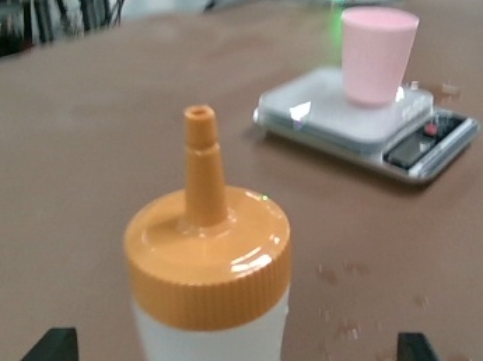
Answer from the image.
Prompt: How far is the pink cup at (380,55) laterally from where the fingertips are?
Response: For the pink cup at (380,55): 11.2 centimetres right.

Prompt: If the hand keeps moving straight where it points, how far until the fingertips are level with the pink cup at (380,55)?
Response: About 36.9 centimetres.

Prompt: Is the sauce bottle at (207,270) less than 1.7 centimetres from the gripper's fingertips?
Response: no

